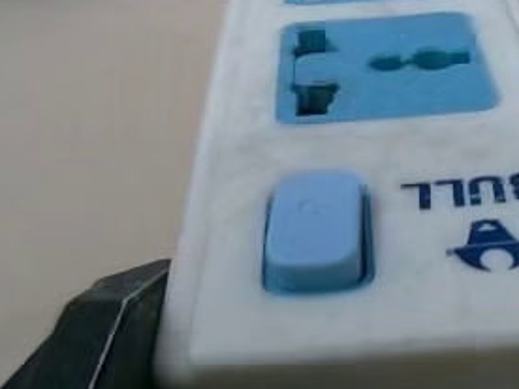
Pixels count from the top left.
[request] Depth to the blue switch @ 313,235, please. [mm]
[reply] 82 mm
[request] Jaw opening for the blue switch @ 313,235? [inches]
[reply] 0.5 in
